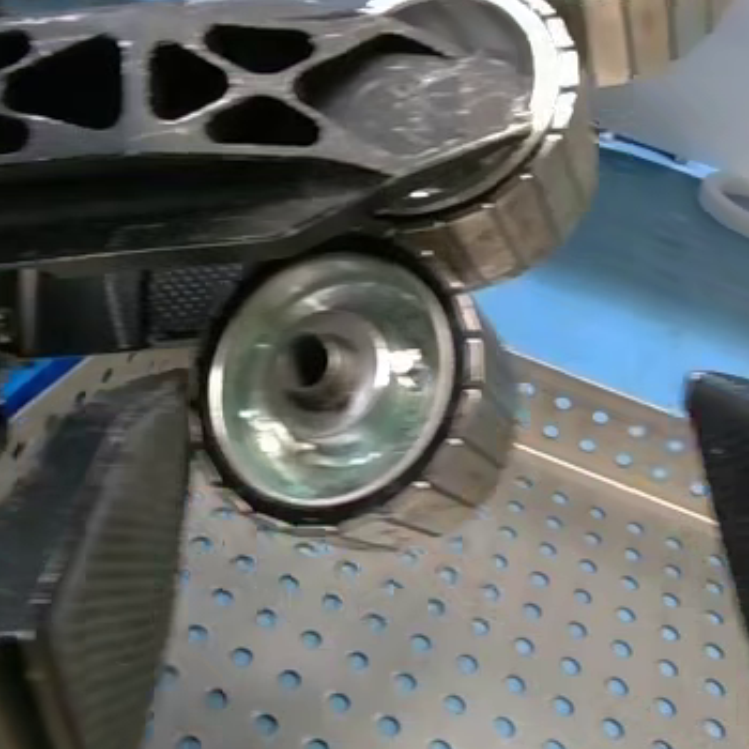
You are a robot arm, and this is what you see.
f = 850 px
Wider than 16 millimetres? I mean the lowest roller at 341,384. Yep
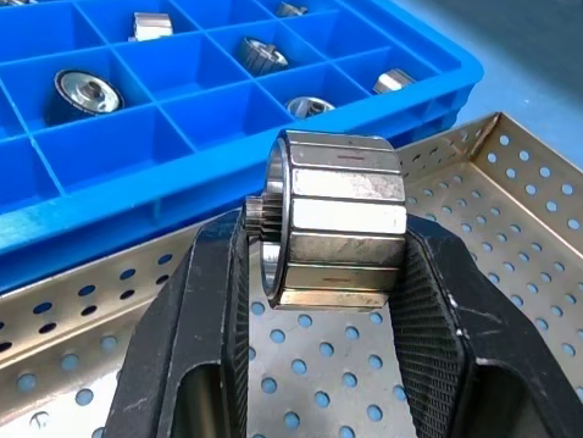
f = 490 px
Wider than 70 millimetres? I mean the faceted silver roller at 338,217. Nope
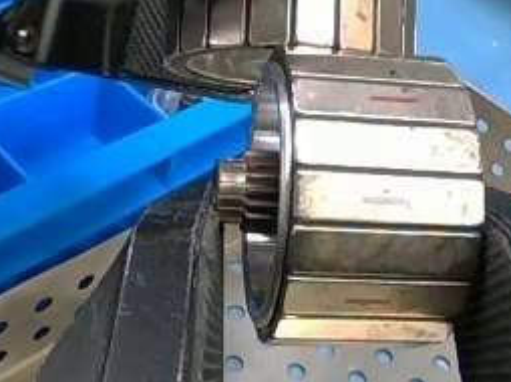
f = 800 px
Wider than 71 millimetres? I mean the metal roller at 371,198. Nope
